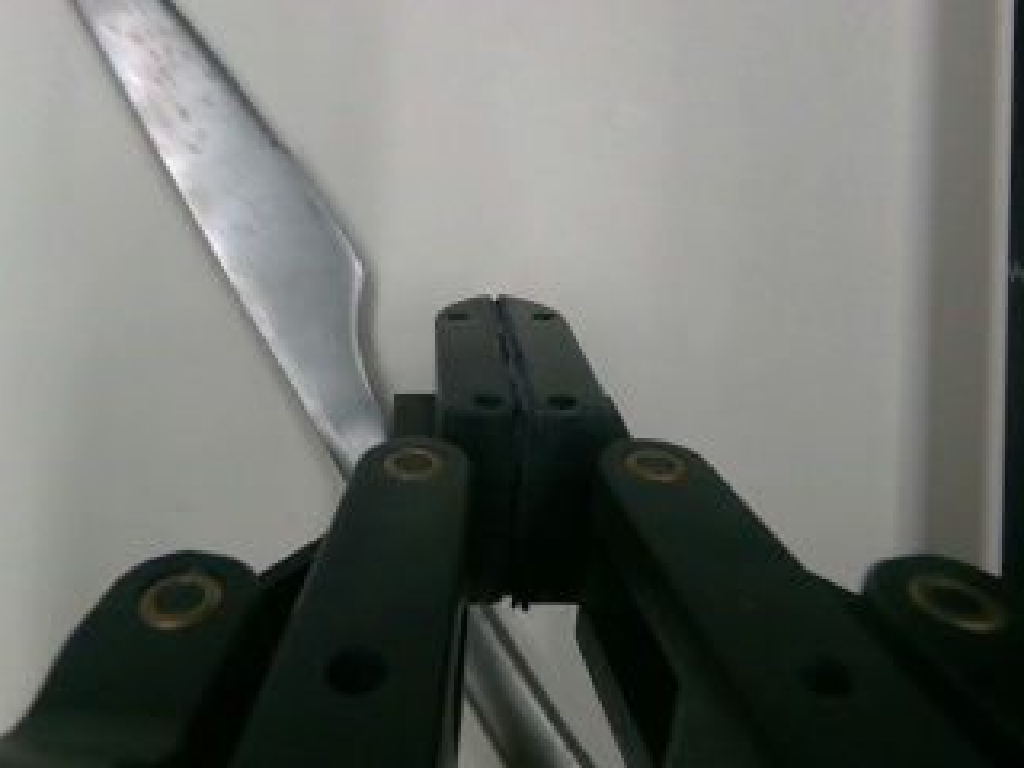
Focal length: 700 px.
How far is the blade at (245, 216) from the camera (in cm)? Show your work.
True span ≈ 2.0 cm
Endpoints: (209, 238), (309, 181)
Span in the image = √((309 − 209)² + (238 − 181)²) = 115 px
Depth = focal length × true span ÷ span in the image = 700 × 2.0 ÷ 115 = 12.2 cm
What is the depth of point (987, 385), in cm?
11.6
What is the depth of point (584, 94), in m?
0.125
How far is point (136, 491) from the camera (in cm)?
11.9
